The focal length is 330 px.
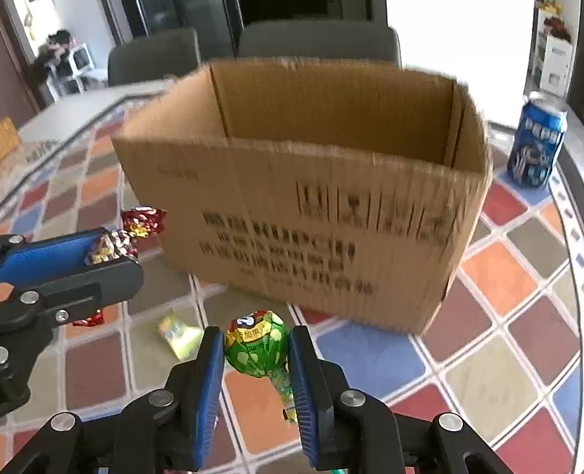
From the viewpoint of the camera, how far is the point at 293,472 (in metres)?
0.18

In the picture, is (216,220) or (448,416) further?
(216,220)

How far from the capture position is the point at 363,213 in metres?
0.16

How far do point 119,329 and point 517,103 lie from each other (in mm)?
1521

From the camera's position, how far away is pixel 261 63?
264 millimetres

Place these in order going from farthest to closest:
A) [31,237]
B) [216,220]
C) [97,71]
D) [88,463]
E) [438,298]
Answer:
[97,71]
[31,237]
[216,220]
[438,298]
[88,463]

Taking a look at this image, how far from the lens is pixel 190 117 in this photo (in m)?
0.27

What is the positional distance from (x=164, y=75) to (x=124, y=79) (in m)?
0.16

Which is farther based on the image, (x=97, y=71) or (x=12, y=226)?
(x=97, y=71)

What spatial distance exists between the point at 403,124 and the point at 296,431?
0.25 meters

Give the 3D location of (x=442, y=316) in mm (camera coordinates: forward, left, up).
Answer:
(245, -124, -64)

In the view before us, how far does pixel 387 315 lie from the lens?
0.732 feet

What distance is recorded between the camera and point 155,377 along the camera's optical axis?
0.23 m

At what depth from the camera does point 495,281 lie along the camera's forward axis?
26.0 centimetres

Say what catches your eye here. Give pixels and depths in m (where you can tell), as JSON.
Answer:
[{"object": "green-wrapped lollipop", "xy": [255, 344], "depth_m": 0.109}, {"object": "yellow packet", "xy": [179, 334], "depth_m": 0.243}, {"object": "blue soda can", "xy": [538, 141]}]

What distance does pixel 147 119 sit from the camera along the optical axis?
0.730 ft

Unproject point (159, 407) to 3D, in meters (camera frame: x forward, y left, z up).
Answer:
(0.069, 0.032, -0.042)

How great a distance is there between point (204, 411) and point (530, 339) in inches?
10.63
